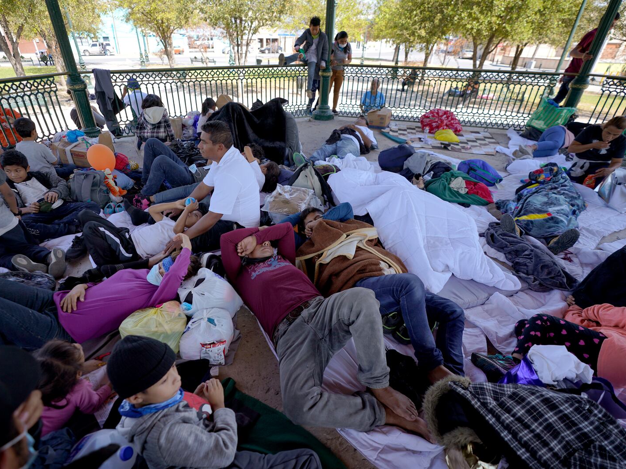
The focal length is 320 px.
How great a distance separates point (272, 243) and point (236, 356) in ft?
2.99

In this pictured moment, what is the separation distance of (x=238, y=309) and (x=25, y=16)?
16.6 m

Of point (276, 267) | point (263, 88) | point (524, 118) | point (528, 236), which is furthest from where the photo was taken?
point (263, 88)

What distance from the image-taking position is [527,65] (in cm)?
2788

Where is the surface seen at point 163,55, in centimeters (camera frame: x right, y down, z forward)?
(-1341, -1611, 2881)

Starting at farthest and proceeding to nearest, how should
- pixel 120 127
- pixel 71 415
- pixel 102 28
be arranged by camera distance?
pixel 102 28
pixel 120 127
pixel 71 415

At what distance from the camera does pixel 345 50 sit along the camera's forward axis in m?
7.96

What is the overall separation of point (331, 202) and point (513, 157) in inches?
168

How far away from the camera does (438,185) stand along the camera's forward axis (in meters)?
4.48

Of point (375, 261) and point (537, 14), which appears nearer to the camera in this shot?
point (375, 261)

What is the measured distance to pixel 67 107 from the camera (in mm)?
10714

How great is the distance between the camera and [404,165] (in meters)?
4.99

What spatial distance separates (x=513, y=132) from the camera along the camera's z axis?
768 cm

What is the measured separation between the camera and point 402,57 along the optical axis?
36.6 meters

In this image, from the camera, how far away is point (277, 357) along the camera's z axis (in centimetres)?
216

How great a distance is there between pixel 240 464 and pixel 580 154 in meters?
5.82

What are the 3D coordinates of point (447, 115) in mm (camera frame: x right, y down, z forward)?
(3139, -2775, 7620)

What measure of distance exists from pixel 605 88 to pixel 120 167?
952 cm

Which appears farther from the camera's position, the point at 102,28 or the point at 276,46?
the point at 276,46

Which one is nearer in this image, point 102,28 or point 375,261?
point 375,261

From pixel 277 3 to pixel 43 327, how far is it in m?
18.8

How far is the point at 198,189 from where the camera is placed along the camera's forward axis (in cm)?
331

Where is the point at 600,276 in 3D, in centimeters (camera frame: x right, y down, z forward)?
(229, 33, 263)
